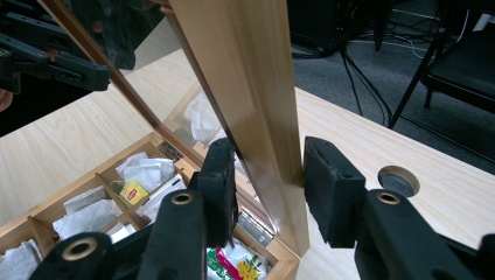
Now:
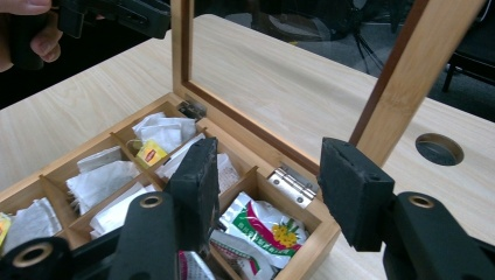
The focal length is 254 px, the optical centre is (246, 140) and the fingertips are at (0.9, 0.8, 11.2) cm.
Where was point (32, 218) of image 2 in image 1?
[19, 260]
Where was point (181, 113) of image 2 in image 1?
[161, 153]
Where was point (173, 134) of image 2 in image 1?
[153, 174]
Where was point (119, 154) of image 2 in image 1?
[103, 193]
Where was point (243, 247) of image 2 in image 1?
out of view
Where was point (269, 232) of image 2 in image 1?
[234, 269]
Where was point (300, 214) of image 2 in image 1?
[263, 251]
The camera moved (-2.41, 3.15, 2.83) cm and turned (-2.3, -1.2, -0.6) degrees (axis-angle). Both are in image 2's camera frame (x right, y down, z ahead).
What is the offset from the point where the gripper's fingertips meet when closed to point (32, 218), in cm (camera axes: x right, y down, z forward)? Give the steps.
Same point in image 1: (19, 260)
Lens distortion: small
With the camera's turn undone = (19, 260) rotated by (2.3, 1.2, 0.6) degrees = (31, 243)
Disparity in y = 243 − 218 = 25 px
Pixels from centre = 243 − 140 = 103 px
Depth = (focal length × move down − pixels from centre × move ahead) / disparity = (254 × 3.15 − 103 × 2.83) / 25 = (800.1 − 291.49) / 25 = 508.61 / 25 = 20.3 cm
Right of the camera ≈ -17.3 cm
Down from the camera ≈ 6.3 cm
From the fingertips = (right, down, depth) − fingertips = (-17.3, 6.3, 20.3) − (0.9, 0.8, 11.2) = (-18.2, 5.5, 9.1) cm
Between the fingers? no
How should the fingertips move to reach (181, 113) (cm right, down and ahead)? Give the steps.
Same point in image 1: (161, 153)
Lens distortion: small
With the camera's turn undone = (161, 153) rotated by (2.3, 1.2, 0.6) degrees = (167, 142)
Disparity in y = 142 − 113 = 29 px
Pixels from centre = 142 − 140 = 2 px
Depth = (focal length × move down − pixels from centre × move ahead) / disparity = (254 × 3.15 − 2 × 2.83) / 29 = (800.1 − 5.66) / 29 = 794.44 / 29 = 27.4 cm
Right of the camera = (x − centre x) × depth / focal length = (181 − 246) × 27.4 / 254 = -7.0 cm
Down from the camera = (y − centre y) × depth / focal length = (113 − 140) × 27.4 / 254 = -2.9 cm
From the fingertips = (right, down, depth) − fingertips = (-7.0, -2.9, 27.4) − (0.9, 0.8, 11.2) = (-7.9, -3.7, 16.2) cm
Between the fingers? no
